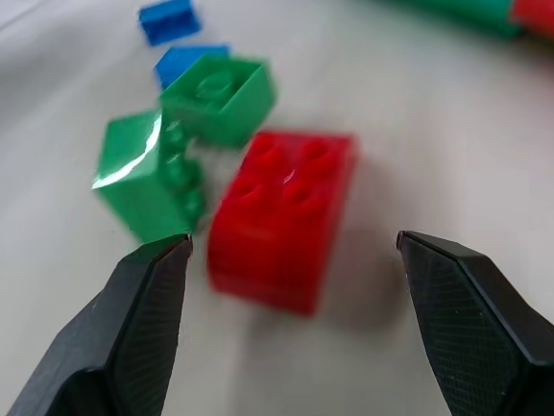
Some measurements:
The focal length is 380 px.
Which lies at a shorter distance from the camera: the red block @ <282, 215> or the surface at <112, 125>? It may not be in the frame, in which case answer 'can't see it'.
red block @ <282, 215>
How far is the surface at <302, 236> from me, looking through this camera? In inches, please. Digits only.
3.8
